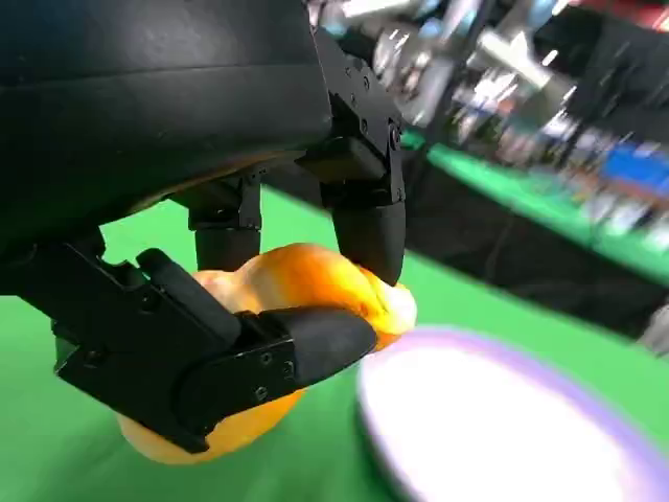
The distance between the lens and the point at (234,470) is 173mm.
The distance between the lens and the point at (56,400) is 174mm.
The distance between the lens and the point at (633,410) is 337mm.
